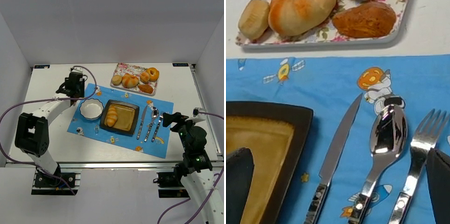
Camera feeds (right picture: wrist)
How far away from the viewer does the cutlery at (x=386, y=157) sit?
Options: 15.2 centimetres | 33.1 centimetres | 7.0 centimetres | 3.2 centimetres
33.1 centimetres
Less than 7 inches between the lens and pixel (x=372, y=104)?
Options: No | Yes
No
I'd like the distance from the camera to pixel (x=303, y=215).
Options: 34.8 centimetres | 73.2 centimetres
34.8 centimetres
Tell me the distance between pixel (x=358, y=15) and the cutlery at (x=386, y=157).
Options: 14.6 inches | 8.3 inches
8.3 inches
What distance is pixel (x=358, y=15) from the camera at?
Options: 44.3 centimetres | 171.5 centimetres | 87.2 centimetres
44.3 centimetres
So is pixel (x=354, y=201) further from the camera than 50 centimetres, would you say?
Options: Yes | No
No
